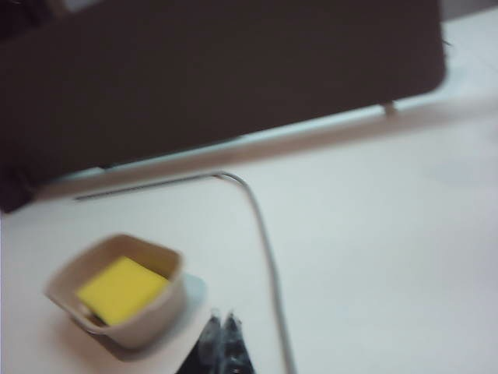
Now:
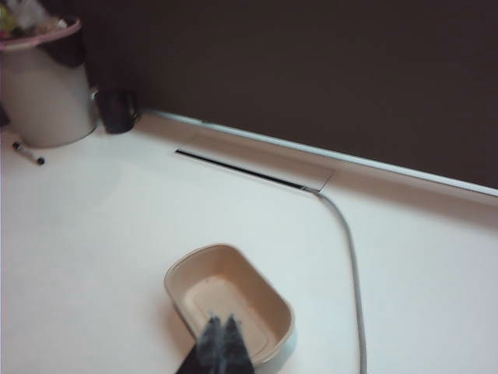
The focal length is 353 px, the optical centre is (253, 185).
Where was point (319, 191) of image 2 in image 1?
[218, 172]
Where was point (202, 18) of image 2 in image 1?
[57, 62]
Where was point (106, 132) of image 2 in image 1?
[3, 212]
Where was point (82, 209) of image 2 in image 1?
out of view
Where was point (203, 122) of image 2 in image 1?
[103, 169]
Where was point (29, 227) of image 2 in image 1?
out of view
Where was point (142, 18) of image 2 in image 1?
[5, 88]
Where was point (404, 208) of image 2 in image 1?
[297, 153]
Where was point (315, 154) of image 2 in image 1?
[213, 150]
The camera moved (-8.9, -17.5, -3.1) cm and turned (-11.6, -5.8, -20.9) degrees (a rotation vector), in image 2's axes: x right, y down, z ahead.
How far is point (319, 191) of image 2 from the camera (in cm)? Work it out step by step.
Match in image 1: (218, 172)
Lens distortion: small
With the camera's turn undone = (218, 172) rotated by (11.6, 5.8, 20.9) degrees = (273, 95)
Shift in y = 95 - 191 = -96 px
Pixels from centre = 95 - 185 = -90 px
Depth = (focal length × move down - pixels from centre × move ahead) / shift = (353 × (-17.5) - (-90) × (-3.1)) / (-96) = (-6177.5 - 279) / (-96) = -6456.5 / (-96) = 67.3 cm
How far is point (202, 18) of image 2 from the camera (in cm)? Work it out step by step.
Match in image 1: (57, 62)
Lens distortion: small
With the camera's turn undone = (57, 62) rotated by (11.6, 5.8, 20.9) degrees = (154, -79)
Shift in y = -79 - 18 = -97 px
Pixels from centre = -79 - 185 = -264 px
Depth = (focal length × move down - pixels from centre × move ahead) / shift = (353 × (-17.5) - (-264) × (-3.1)) / (-97) = (-6177.5 - 818.4) / (-97) = -6995.9 / (-97) = 72.1 cm
